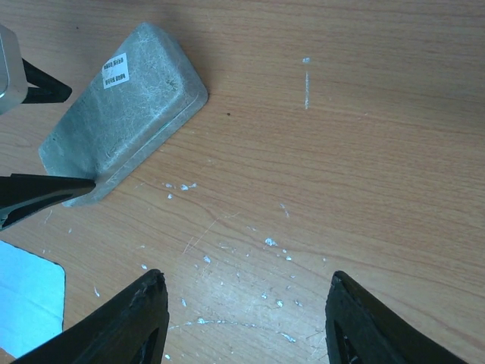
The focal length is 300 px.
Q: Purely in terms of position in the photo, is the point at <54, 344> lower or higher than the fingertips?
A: lower
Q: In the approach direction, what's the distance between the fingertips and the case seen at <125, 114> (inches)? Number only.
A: 5.6
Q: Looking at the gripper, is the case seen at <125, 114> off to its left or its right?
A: left
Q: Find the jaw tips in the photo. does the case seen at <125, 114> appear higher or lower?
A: higher
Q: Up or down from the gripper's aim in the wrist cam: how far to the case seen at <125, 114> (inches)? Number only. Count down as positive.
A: -0.6
